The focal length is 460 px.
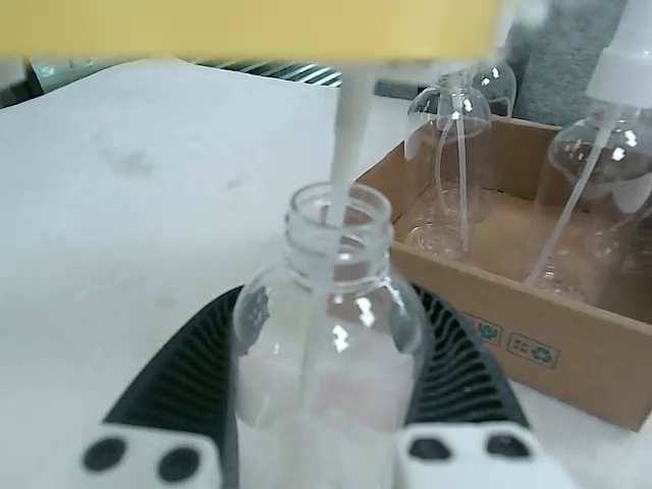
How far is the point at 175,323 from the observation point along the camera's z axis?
266 millimetres

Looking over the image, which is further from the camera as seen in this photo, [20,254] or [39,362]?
[20,254]

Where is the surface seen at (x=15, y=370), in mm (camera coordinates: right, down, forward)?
(-168, 66, 243)

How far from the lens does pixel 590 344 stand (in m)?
0.18

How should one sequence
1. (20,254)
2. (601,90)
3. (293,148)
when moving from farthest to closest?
(293,148) > (20,254) > (601,90)

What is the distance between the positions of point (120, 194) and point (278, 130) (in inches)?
7.40

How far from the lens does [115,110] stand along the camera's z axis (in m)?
0.64

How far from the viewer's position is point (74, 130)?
57.8 centimetres

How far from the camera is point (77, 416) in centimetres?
21.6

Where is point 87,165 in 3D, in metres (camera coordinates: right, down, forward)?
(-0.257, -0.083, 0.481)

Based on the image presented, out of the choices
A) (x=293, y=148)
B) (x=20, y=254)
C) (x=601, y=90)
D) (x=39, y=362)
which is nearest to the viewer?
(x=601, y=90)

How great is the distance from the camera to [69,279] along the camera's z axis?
1.021 feet

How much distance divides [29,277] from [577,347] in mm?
334

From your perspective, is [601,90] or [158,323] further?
[158,323]

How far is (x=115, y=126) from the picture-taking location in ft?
1.90

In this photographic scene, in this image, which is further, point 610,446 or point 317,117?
point 317,117

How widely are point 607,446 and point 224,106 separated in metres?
0.56

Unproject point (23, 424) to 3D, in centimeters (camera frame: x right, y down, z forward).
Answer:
(-14.5, 8.4, 21.4)

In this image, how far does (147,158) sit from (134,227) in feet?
0.49

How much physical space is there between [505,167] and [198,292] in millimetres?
233

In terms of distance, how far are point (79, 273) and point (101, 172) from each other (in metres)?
0.18

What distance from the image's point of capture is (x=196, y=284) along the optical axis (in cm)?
29.6

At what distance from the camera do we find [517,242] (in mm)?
305
